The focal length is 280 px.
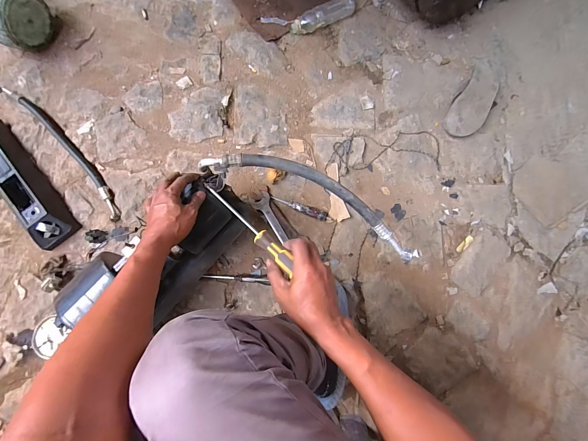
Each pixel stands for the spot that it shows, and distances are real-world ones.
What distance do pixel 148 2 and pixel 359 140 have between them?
0.764 metres

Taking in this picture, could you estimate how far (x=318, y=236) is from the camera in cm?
80.1

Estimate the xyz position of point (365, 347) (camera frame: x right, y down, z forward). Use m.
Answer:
(0.091, 0.162, 0.362)

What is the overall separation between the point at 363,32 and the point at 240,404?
988 millimetres

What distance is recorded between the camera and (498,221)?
80.5 centimetres

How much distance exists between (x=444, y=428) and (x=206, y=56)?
0.986 metres

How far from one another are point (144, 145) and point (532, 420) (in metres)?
1.267

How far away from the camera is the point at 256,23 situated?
86.5cm

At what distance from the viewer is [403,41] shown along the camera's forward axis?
85.4 cm

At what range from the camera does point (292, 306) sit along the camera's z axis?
378mm

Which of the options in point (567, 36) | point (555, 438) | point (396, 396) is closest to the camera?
point (396, 396)

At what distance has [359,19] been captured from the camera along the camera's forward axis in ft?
2.856

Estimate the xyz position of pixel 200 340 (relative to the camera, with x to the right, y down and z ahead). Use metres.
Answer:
(-0.085, 0.108, 0.258)

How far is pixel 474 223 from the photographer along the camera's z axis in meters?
0.808

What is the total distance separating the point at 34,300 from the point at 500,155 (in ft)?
4.365

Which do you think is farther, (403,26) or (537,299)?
(403,26)

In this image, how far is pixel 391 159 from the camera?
81.6cm

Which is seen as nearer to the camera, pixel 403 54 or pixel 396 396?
pixel 396 396

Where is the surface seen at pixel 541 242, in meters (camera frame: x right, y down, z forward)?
(0.687, 0.060, 0.792)

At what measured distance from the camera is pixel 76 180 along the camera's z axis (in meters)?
0.795

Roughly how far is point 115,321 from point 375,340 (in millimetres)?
642

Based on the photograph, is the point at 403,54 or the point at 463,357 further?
the point at 403,54

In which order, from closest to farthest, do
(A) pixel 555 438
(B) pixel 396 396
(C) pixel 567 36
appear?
(B) pixel 396 396
(A) pixel 555 438
(C) pixel 567 36
